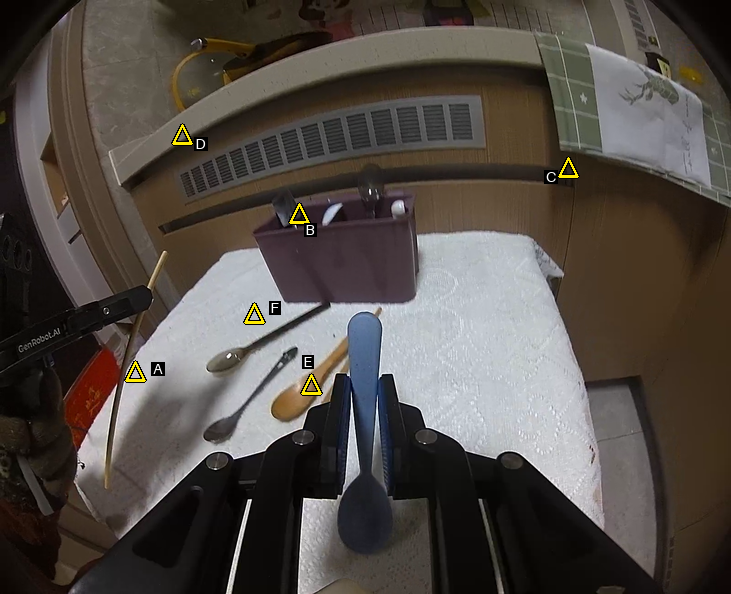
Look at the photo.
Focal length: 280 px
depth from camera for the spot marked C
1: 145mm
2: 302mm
2
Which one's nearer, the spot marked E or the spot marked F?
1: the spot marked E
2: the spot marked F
1
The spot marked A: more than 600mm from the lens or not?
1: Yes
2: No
2
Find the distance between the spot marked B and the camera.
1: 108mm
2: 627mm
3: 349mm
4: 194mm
3
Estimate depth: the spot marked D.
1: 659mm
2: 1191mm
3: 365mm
3
